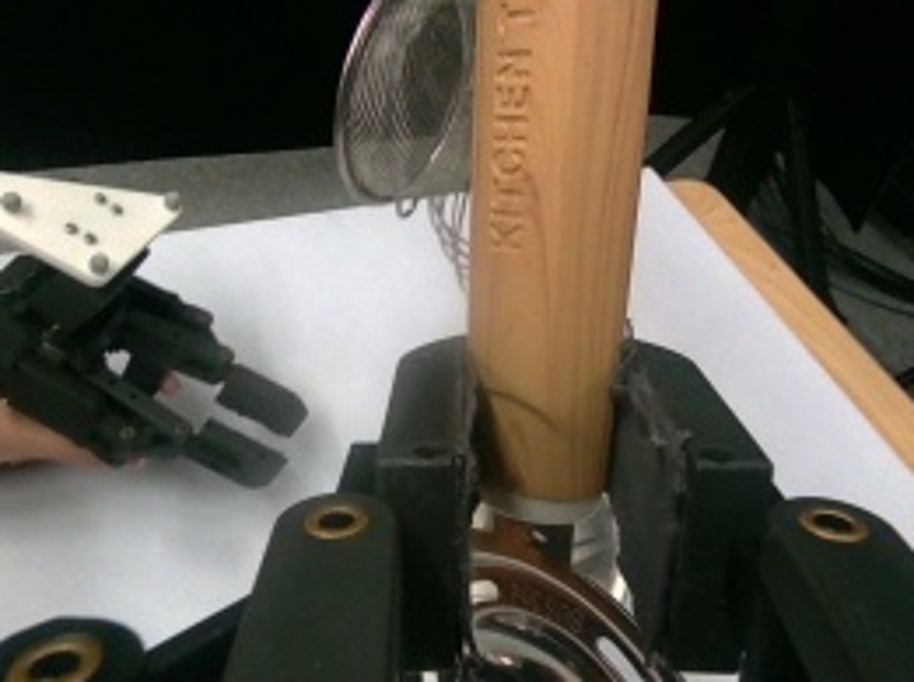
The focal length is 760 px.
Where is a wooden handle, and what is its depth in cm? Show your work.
Location: (565, 12)
Endpoints: (475, 219), (632, 229)
Size in pixels = sqrt((632 - 475)**2 + (229 - 219)**2) = 157 px
True size ~ 1.9 cm
Distance = focal length * true size / size in pixels = 760 * 1.9 / 157 = 9.2 cm
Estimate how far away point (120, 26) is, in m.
1.142
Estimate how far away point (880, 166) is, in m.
1.338
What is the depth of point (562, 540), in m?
0.101
